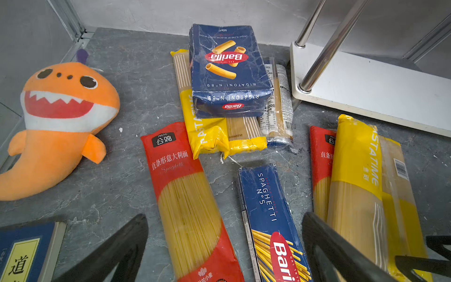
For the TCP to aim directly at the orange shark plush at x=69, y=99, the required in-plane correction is 225 mm to the left and 26 mm up.
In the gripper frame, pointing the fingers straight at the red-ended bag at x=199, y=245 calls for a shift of 33 mm to the left and 131 mm down.
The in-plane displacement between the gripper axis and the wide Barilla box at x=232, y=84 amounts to 16 mm to the right and 35 mm up.
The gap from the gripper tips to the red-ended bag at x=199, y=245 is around 150 mm.
